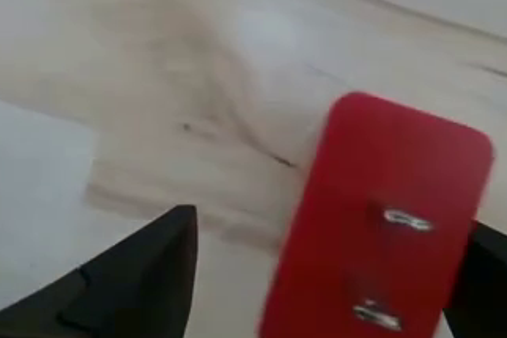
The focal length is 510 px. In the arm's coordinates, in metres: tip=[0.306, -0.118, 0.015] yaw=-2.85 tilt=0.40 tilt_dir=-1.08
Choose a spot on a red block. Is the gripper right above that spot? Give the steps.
Red block: pixel (375, 241)
Where the gripper would land: (316, 228)
Gap right in the picture: about 0.010 m
Gap up in the picture: about 0.002 m
Picture right, in the arm's axes = (cos(yaw), sin(yaw)) = (cos(-2.85), sin(-2.85)) = (-0.958, -0.287)
Picture up, in the arm's axes = (-sin(yaw), cos(yaw)) = (0.287, -0.958)
Move = gap right * picture right + gap up * picture up = 0.010 * (-0.958, -0.287) + 0.002 * (0.287, -0.958) = (-0.009, -0.005) m
Target = tip + move = (0.306, -0.118) + (-0.009, -0.005) = (0.297, -0.123) m
Length of the move = sqrt((-0.009)^2 + (-0.005)^2) = 0.010 m
Lined up (within 0.02 m)? 0.010 < 0.02, so yes
